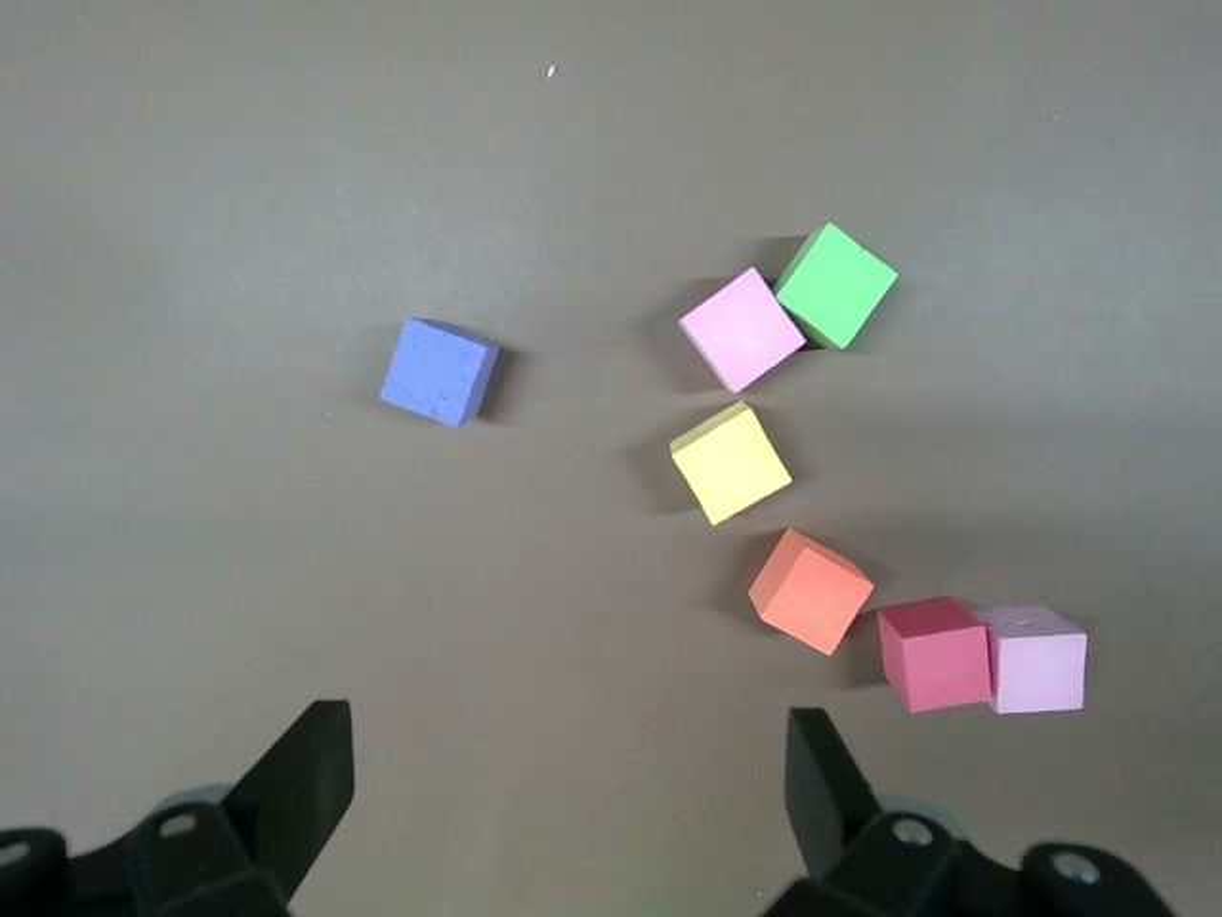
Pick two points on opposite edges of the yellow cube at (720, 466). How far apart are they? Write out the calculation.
True span ≈ 6.2 cm
Opposite edges: (690, 484), (768, 440)
Span in pixels = sqrt((768 - 690)^2 + (484 - 440)^2) = 90 px
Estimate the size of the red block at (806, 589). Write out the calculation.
True span ≈ 7.3 cm
Opposite edges: (766, 565), (852, 618)
Span in pixels = sqrt((852 - 766)^2 + (618 - 565)^2) = 101 px
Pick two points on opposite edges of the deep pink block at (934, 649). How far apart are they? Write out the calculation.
True span ≈ 7.8 cm
Opposite edges: (927, 601), (943, 705)
Span in pixels = sqrt((943 - 927)^2 + (705 - 601)^2) = 105 px
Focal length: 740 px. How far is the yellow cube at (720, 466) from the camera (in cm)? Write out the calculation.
Depth = focal length * true span / span in pixels = 740 * 6.2 / 90 = 51.0 cm
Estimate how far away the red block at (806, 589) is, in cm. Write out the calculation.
Depth = focal length * true span / span in pixels = 740 * 7.3 / 101 = 53.5 cm
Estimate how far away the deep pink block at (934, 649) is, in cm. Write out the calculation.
Depth = focal length * true span / span in pixels = 740 * 7.8 / 105 = 55.0 cm
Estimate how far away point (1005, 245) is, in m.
0.542
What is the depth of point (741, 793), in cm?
62.5
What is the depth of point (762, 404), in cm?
56.8
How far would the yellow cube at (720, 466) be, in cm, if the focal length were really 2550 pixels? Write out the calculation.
Depth = focal length * true span / span in pixels = 2550 * 6.2 / 90 = 175.7 cm
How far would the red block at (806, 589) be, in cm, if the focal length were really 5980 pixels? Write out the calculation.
Depth = focal length * true span / span in pixels = 5980 * 7.3 / 101 = 432.2 cm
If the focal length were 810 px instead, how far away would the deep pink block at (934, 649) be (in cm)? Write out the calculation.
Depth = focal length * true span / span in pixels = 810 * 7.8 / 105 = 60.2 cm
